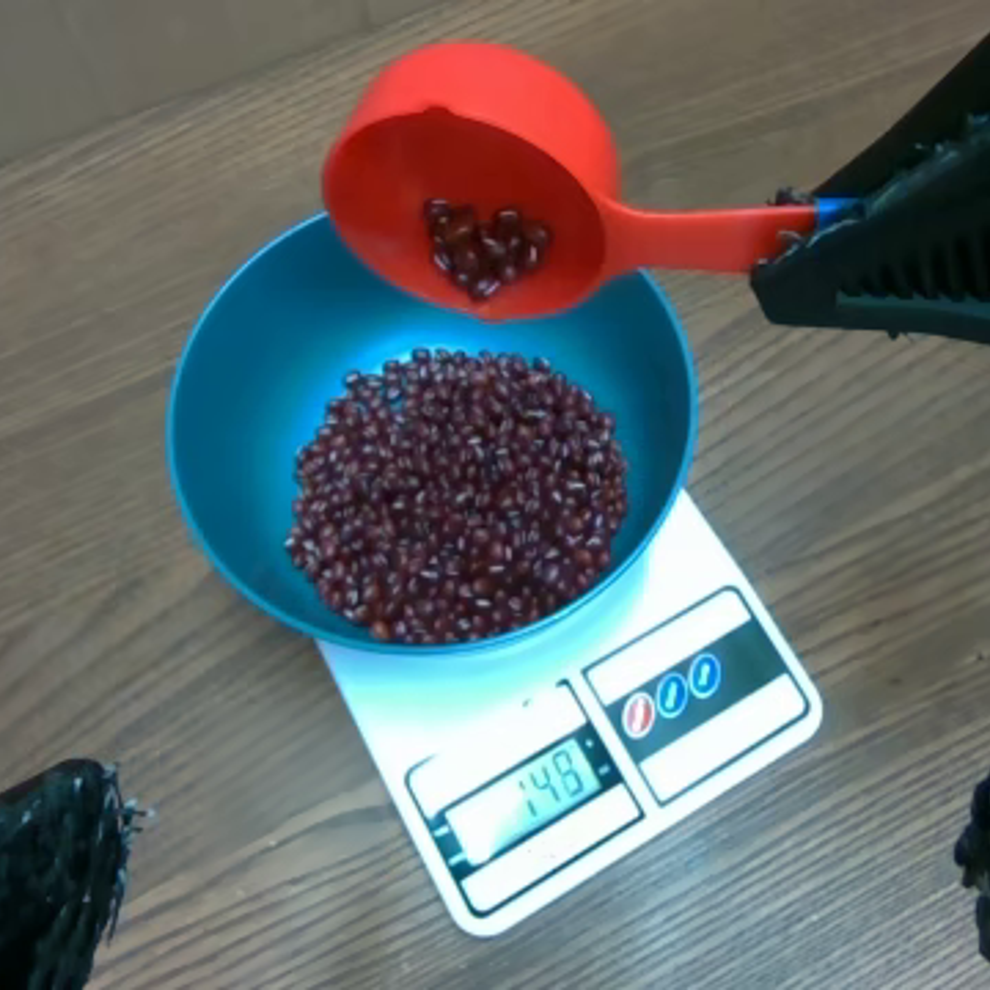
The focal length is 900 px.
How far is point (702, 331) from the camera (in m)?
0.41
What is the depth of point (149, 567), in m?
0.37
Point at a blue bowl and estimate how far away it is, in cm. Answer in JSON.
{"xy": [229, 444], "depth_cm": 30.6}
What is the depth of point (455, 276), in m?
0.20
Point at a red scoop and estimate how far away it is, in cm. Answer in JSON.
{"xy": [477, 193], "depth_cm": 18.9}
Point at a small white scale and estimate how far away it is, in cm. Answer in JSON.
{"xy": [611, 757], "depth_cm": 32.0}
